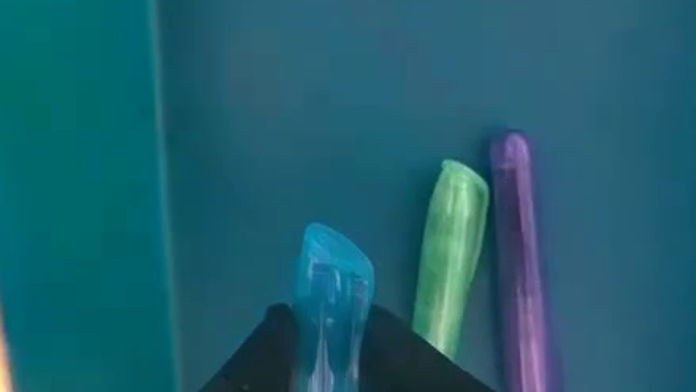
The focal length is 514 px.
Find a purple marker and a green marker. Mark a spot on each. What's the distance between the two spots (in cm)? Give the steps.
Purple marker: at (519, 270), depth ≈ 13.3 cm
Green marker: at (451, 254), depth ≈ 13.0 cm
Difference across the image ≈ 2.0 cm
Depth difference = 13.3 − 13.0 = 0.3 cm
Straight-line distance = √(difference across the image² + depth difference²) = √(2.0² + 0.3²) = 2.0 cm
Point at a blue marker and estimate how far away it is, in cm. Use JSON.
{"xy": [325, 348], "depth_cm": 10.1}
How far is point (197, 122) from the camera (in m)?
0.140
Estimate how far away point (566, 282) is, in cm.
14.1
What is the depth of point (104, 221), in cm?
14.9
